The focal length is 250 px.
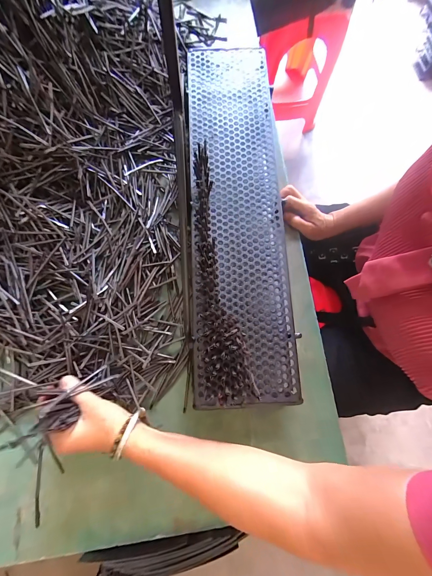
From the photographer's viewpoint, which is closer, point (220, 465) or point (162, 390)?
point (220, 465)

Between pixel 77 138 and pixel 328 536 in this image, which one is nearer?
pixel 328 536

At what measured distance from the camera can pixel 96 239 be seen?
1.425 ft

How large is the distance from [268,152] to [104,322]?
0.38m

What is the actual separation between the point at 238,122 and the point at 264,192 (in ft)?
0.45

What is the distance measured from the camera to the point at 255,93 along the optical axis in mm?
440

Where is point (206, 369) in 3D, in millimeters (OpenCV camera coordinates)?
(-13, 111, 340)

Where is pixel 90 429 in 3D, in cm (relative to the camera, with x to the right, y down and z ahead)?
(-15.3, 17.3, 30.6)

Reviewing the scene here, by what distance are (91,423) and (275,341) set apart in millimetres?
255

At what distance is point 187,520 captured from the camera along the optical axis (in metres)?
0.36

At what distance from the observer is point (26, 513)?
354 mm

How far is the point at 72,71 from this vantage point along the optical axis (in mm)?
428

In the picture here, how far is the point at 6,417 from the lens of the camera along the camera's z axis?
379mm

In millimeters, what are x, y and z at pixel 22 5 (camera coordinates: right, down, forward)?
(-282, -410, 365)

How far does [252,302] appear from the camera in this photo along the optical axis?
35.6 cm

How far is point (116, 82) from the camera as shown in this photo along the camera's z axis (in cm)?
46.9

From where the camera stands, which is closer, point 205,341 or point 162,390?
point 205,341

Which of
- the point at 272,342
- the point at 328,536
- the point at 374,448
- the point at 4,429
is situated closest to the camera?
the point at 328,536

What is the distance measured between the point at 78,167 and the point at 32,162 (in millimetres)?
70

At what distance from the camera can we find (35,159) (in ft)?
1.34

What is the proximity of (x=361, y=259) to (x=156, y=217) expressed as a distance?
38.7 centimetres

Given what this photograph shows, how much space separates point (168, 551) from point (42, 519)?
18.3cm

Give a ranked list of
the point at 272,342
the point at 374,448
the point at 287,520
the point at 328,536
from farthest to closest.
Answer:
1. the point at 374,448
2. the point at 272,342
3. the point at 287,520
4. the point at 328,536
